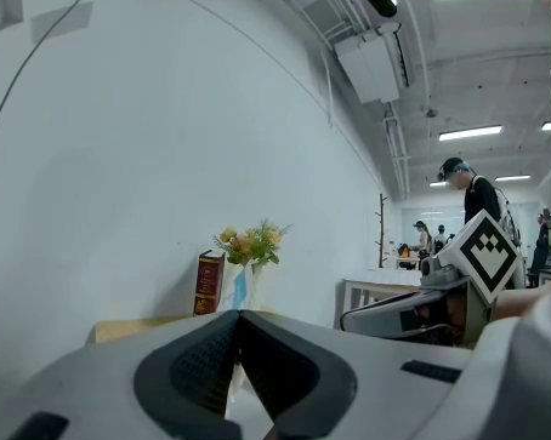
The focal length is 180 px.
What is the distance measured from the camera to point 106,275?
1.038ft

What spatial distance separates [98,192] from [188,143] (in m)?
0.315

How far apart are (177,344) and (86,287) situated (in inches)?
18.24

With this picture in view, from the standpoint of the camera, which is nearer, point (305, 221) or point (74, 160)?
point (74, 160)

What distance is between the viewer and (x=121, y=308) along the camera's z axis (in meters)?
0.337

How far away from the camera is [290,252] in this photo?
94.2 cm

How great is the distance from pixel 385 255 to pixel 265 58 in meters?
3.216

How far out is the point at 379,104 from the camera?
8.670 feet

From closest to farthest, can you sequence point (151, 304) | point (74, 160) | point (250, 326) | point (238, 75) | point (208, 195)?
point (250, 326), point (74, 160), point (151, 304), point (208, 195), point (238, 75)

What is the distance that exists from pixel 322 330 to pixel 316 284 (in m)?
1.175

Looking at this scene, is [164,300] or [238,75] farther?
[238,75]

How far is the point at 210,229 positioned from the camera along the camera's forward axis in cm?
57.7

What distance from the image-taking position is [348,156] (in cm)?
194.3

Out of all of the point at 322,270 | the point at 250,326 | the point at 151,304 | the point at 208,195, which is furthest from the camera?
the point at 322,270

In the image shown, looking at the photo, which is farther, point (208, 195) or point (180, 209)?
point (208, 195)

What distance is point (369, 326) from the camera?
16.6 cm

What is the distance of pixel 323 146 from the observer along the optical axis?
4.584 ft

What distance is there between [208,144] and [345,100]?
8.524 ft

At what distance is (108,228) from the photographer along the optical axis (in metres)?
0.330

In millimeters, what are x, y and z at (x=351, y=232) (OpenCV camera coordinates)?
(739, 115, 1778)

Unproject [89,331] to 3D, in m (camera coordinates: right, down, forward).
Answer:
(-0.439, 0.282, 0.259)

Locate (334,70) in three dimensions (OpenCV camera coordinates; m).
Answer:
(0.875, -1.980, 2.100)

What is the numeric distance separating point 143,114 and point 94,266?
44.7 cm
